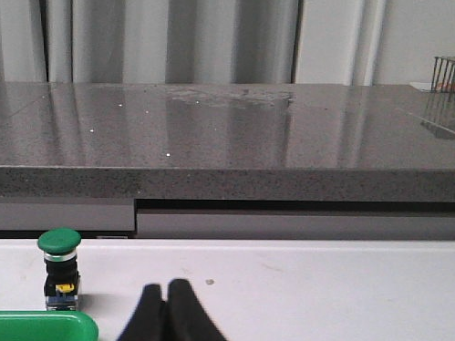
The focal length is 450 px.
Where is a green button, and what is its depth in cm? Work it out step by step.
Location: (56, 242)
Opposite edges: (37, 241), (80, 241)
Size in pixels = 80 − 37 = 43 px
True size ≈ 3.8 cm
Depth = focal length × true size ÷ size in pixels = 450 × 3.8 ÷ 43 = 39.8 cm
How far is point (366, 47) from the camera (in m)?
1.05
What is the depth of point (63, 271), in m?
0.40
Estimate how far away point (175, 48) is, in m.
1.08
